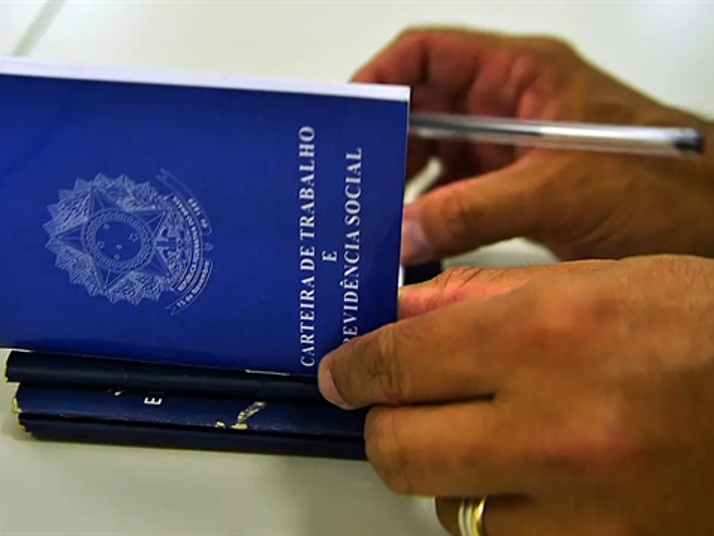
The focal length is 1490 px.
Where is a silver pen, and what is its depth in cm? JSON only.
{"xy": [559, 134], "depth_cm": 48.8}
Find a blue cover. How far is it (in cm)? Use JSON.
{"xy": [160, 217], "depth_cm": 39.8}
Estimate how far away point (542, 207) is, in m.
0.514
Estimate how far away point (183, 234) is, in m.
0.401
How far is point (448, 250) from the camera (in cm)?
51.9
